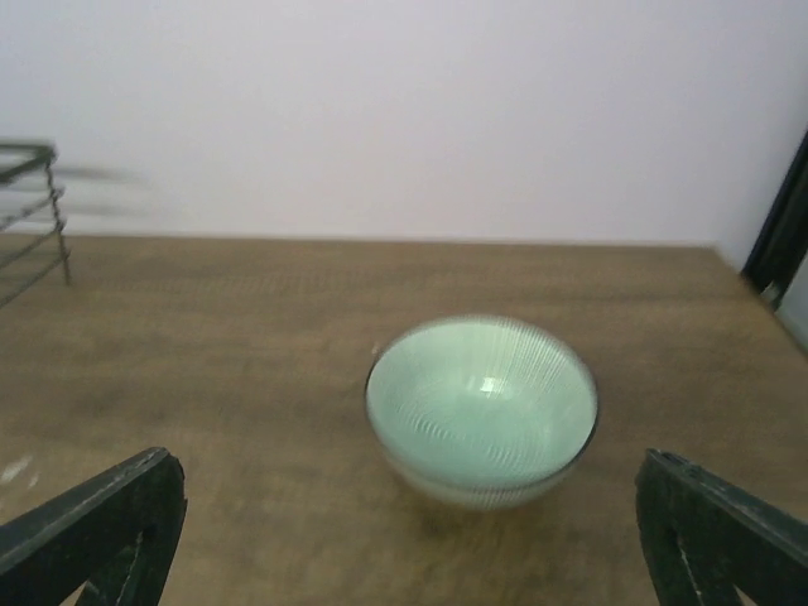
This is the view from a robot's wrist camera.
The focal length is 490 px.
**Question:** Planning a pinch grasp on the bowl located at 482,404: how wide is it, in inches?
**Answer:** Approx. 4.3 inches.

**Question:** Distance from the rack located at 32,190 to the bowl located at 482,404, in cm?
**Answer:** Approx. 51.3 centimeters.

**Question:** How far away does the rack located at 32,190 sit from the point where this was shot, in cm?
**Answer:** Approx. 50.3 centimeters.

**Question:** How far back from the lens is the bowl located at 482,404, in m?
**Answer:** Approx. 0.283 meters.

